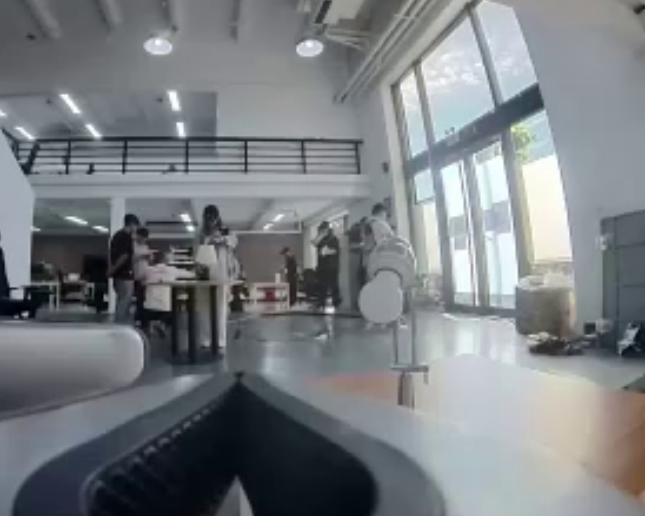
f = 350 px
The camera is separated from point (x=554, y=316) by 350.4 centimetres.
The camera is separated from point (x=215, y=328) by 363.5 centimetres.
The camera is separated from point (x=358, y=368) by 321.7 centimetres.
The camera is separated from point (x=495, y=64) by 428.8 centimetres.
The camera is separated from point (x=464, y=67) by 484.9 centimetres.
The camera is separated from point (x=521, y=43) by 378.9 centimetres.
